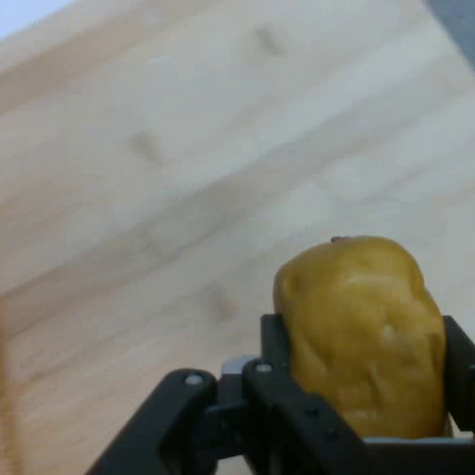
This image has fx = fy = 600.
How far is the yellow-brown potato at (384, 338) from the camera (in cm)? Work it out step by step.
Physical size ≈ 4.2 cm
Endpoints: (290, 361), (443, 324)
Size in pixels = sqrt((443 - 290)^2 + (361 - 324)^2) = 157 px
Depth = focal length * physical size / size in pixels = 600 * 4.2 / 157 = 16.1 cm
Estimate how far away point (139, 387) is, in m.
0.31
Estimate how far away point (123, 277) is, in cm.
32.1
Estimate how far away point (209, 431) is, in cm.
12.8
